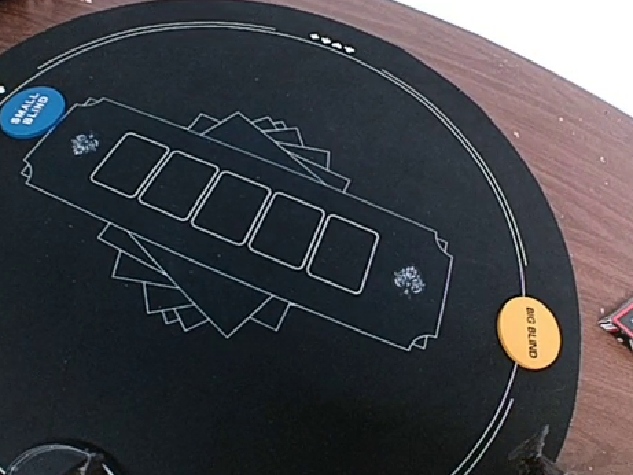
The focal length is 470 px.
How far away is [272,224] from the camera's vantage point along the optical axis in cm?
27.1

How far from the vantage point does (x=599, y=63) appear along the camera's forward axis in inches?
18.04

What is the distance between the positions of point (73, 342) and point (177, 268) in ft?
0.224

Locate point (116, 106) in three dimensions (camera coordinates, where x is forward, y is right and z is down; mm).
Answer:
(293, -138, -91)

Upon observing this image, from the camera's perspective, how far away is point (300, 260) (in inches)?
10.31

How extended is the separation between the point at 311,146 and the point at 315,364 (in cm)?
15.0

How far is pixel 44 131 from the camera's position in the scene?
267 mm

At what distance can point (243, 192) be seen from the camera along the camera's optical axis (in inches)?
10.95

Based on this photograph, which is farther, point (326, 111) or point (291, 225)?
point (326, 111)

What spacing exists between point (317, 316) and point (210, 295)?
2.26 inches

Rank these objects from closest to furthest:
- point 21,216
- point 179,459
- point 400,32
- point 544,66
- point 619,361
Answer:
point 179,459, point 21,216, point 619,361, point 400,32, point 544,66

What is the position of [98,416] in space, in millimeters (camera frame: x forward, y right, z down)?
(190, -101, 83)

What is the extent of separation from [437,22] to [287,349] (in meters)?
0.406

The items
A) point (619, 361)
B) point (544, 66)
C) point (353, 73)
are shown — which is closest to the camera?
point (619, 361)

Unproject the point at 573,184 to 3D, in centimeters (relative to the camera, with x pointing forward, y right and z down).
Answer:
(37.0, 22.8, -4.7)

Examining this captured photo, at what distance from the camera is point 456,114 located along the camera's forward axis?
0.372 metres

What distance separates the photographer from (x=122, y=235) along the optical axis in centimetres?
24.3

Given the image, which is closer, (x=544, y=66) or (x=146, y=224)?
(x=146, y=224)

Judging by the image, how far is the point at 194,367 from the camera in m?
0.215

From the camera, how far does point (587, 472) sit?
22.8 cm

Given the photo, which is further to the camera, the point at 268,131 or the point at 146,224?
the point at 268,131

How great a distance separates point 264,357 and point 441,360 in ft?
0.322

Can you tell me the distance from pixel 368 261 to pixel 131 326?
0.452 ft
